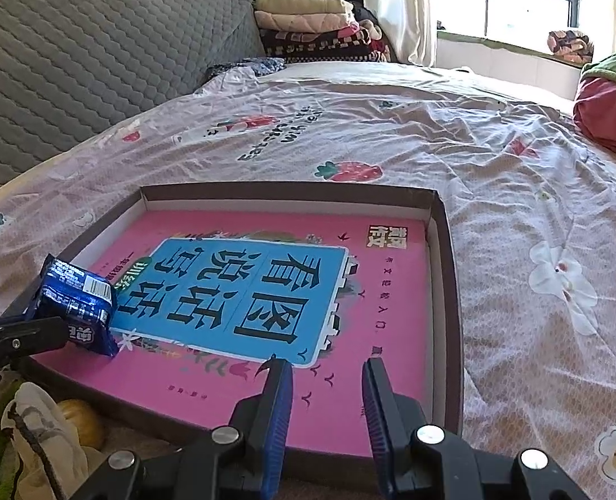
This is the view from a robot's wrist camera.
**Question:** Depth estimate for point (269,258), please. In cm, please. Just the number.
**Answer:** 26.0

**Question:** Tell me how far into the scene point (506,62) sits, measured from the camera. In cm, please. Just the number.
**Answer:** 207.3

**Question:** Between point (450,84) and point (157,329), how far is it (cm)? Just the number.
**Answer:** 113.4

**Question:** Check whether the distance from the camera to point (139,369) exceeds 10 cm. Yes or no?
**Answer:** yes

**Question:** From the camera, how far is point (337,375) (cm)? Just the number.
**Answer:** 16.7

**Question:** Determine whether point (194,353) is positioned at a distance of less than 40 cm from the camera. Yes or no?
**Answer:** yes

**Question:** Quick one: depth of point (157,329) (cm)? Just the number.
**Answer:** 20.5

